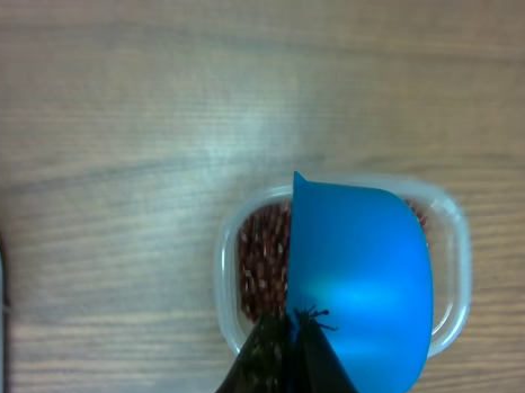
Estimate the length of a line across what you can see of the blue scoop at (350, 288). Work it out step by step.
True size ≈ 4.5 cm
Endpoints: (289, 285), (432, 293)
Apparent size = √((432 - 289)² + (293 - 285)²) = 143 px
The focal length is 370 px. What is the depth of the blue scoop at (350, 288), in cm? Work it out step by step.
Distance from the camera = focal length · true size / apparent size = 370 · 4.5 / 143 = 11.6 cm
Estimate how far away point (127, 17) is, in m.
0.270
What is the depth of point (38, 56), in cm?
26.0
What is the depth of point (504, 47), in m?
0.320
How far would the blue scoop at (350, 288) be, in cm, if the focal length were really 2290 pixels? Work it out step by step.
Distance from the camera = focal length · true size / apparent size = 2290 · 4.5 / 143 = 72.1 cm
